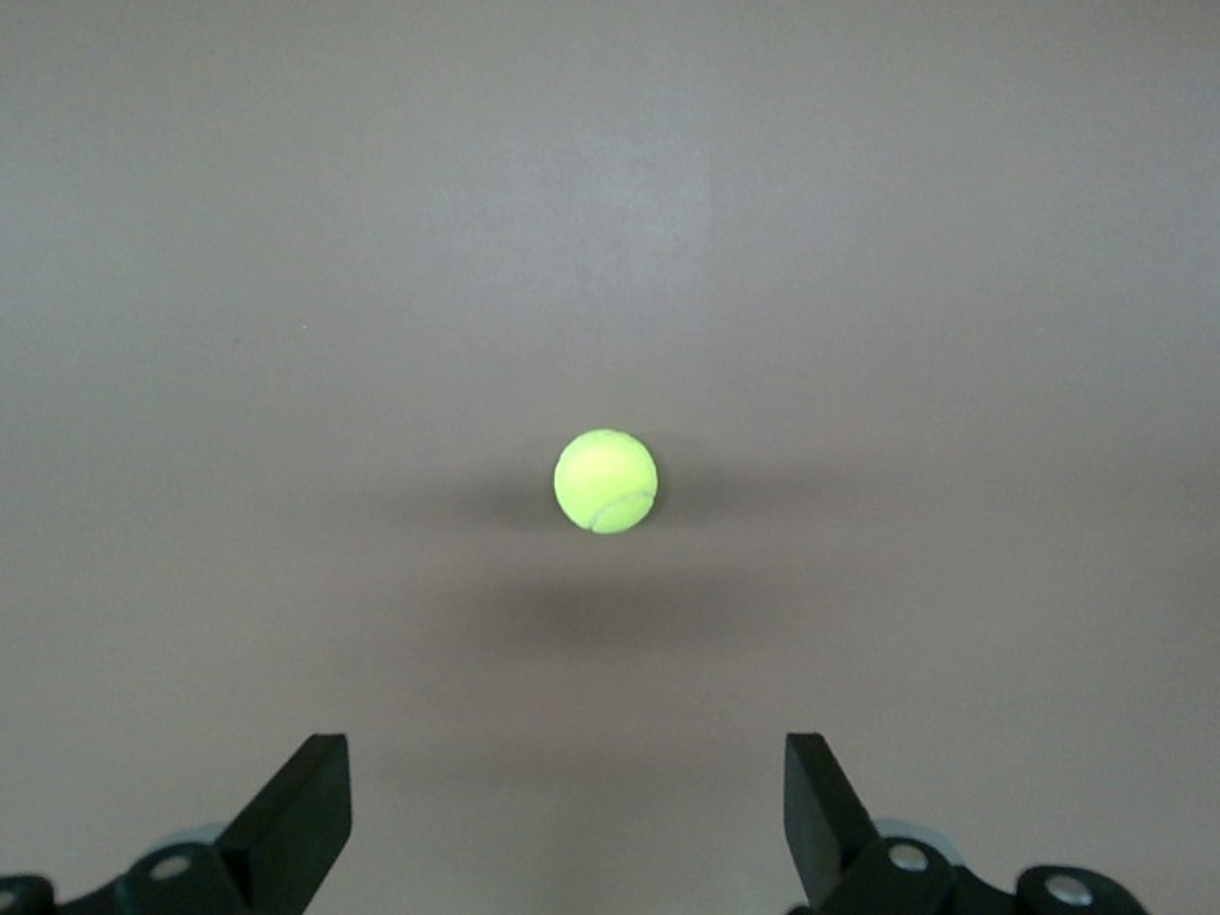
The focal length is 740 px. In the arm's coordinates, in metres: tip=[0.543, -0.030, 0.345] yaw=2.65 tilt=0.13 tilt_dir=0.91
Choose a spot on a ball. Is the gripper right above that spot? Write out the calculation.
Ball: pixel (607, 479)
Spot straight below the gripper: (609, 463)
Offset right in the picture ≈ -0.002 m
Offset up in the picture ≈ -0.009 m
Picture right, in the arm's axes = (cos(yaw), sin(yaw)) = (cos(2.65), sin(2.65)) = (-0.882, 0.472)
Picture up, in the arm's axes = (-sin(yaw), cos(yaw)) = (-0.472, -0.882)
Move = offset right × picture right + offset up × picture up = -0.002 × (-0.882, 0.472) + (-0.009) × (-0.472, -0.882) = (0.006, 0.007) m
Goal = tip + move = (0.543, -0.030) + (0.006, 0.007) = (0.549, -0.023) m
Distance to move = √(0.006² + 0.007²) = 0.009 m
Lined up (within 0.02 m)? 0.009 < 0.02, so yes
